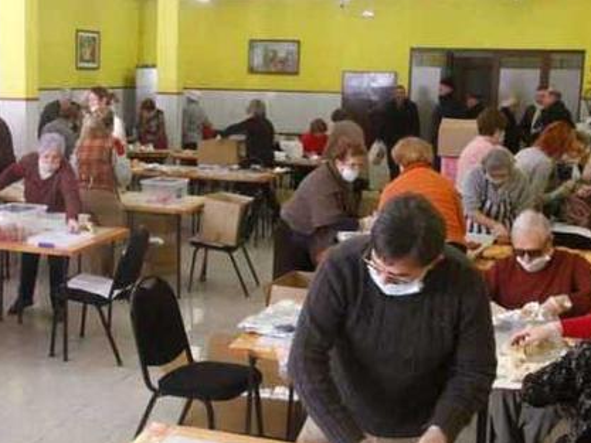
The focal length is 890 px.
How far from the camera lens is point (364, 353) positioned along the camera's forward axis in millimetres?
2380

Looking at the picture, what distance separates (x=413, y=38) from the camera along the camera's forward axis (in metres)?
14.2

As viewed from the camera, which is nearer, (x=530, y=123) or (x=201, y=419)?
(x=201, y=419)

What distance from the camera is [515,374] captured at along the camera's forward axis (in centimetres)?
328

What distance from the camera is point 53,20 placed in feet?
42.4

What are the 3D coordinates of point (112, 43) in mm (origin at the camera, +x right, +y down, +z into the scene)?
(-3097, -3032, 14854)

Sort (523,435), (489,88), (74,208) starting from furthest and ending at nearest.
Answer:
(489,88) → (74,208) → (523,435)

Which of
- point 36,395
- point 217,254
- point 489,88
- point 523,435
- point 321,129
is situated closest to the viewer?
point 523,435

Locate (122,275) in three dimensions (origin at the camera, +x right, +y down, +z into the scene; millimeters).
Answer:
(-1040, 325, 5290)

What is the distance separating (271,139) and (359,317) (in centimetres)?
809

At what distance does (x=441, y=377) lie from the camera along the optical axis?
241 cm

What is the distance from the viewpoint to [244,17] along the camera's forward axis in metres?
14.9

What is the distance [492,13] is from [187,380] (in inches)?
446

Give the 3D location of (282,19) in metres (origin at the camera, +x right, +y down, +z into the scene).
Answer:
(-0.22, -3.35, 14.76)

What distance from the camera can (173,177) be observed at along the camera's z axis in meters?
8.72

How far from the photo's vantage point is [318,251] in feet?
17.3

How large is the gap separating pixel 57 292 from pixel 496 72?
33.1 ft

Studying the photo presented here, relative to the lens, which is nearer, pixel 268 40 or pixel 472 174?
pixel 472 174

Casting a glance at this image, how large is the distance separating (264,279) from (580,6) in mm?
8159

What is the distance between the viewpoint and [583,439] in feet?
8.18

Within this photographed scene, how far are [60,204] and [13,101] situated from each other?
126 inches

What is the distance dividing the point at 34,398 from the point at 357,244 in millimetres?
2945
